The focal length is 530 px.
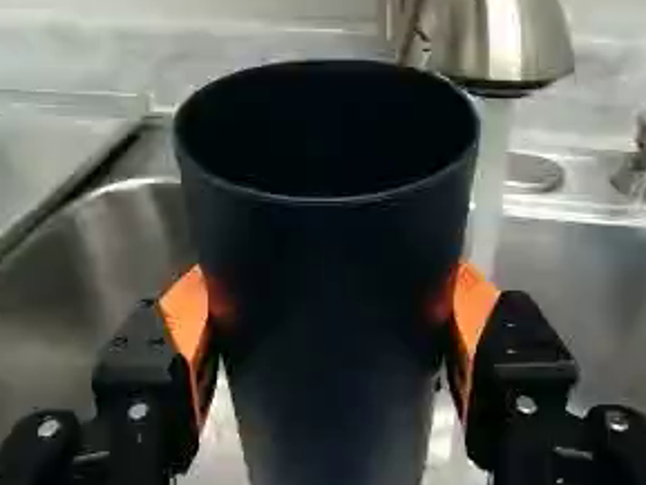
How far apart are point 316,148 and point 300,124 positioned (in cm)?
1.0

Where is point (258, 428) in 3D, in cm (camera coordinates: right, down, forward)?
(-1.8, 5.1, 15.5)

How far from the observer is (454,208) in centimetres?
11.3

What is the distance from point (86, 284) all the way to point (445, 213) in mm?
379

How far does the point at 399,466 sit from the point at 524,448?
0.058m

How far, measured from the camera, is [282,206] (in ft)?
0.329

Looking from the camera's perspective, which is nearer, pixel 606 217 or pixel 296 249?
pixel 296 249

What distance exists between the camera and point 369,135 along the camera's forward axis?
17.4cm

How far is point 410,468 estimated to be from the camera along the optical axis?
173 mm

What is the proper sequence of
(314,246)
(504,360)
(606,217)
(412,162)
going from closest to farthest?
(314,246) < (504,360) < (412,162) < (606,217)

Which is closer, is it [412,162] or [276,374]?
[276,374]

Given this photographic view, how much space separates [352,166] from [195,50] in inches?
15.14

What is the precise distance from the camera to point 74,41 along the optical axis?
52.0 centimetres

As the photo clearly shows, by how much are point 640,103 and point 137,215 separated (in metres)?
0.445

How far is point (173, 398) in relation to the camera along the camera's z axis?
13.0cm

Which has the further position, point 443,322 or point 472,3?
point 472,3

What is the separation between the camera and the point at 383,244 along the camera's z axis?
0.106 metres

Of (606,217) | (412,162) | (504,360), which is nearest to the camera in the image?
(504,360)

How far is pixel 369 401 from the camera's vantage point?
13.9 centimetres

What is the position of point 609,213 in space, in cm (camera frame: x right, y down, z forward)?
(21.1, -2.2, 39.0)

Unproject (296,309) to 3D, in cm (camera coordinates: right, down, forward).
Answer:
(-0.6, 1.4, 11.6)

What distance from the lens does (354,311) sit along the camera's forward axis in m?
0.116

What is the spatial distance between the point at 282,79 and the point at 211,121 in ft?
0.092
